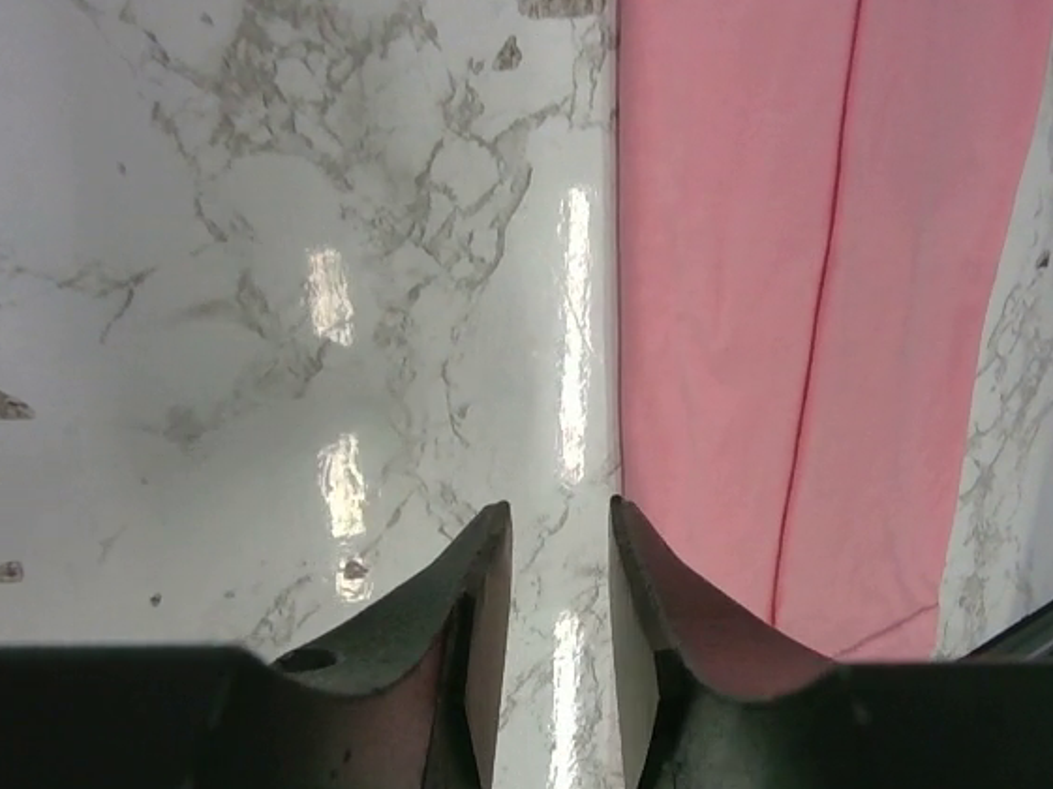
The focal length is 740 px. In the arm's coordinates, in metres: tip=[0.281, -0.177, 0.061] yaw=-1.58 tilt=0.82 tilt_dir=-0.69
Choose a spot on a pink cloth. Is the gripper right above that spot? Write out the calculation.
Pink cloth: at (826, 128)
Spot straight below the gripper: (448, 455)
Error right in the picture ≈ 0.134 m
Error up in the picture ≈ 0.086 m
Picture right, in the arm's axes = (cos(yaw), sin(yaw)) = (cos(-1.58), sin(-1.58)) = (-0.009, -1.000)
Picture up, in the arm's axes = (-sin(yaw), cos(yaw)) = (1.000, -0.009)
Move = error right × picture right + error up × picture up = 0.134 × (-0.009, -1.000) + 0.086 × (1.000, -0.009) = (0.085, -0.135) m
Goal = tip + move = (0.281, -0.177) + (0.085, -0.135) = (0.366, -0.312) m
Length of the move = √(0.085² + (-0.135)²) = 0.160 m
Lined up (within 0.02 m)? 0.160 ≥ 0.02, so no
